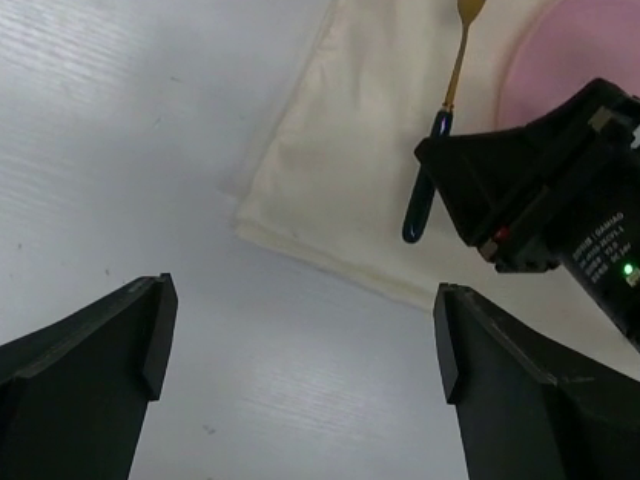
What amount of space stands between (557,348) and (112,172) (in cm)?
31.1

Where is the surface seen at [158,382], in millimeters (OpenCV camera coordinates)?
(-39, 34, 147)

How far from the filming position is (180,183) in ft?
1.215

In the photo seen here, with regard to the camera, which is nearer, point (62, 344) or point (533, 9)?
point (62, 344)

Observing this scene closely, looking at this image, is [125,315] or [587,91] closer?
[125,315]

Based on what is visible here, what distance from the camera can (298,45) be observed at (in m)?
0.367

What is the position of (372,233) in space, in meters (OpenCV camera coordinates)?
(0.035, -0.004, 0.404)

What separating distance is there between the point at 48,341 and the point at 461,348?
8.3 cm

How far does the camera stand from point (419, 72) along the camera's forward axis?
0.388 metres

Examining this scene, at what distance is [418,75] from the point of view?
1.273 feet

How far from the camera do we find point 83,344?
103 mm

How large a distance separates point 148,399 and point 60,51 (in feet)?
0.859

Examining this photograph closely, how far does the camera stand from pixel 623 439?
61mm

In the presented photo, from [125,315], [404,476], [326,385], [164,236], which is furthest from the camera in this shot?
[404,476]

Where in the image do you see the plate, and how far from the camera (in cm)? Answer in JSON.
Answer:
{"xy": [602, 39], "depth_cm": 41.4}

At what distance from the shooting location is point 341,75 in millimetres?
374

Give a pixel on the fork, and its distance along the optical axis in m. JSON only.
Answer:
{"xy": [464, 8], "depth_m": 0.383}

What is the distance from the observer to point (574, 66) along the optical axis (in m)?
0.415

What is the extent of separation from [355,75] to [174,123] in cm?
11.5

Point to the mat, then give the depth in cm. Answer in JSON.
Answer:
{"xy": [341, 131], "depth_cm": 38.2}
